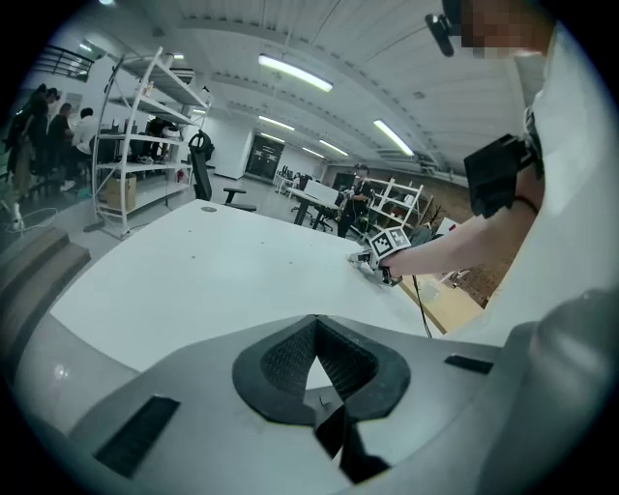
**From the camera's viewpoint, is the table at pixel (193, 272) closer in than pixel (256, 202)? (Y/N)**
Y

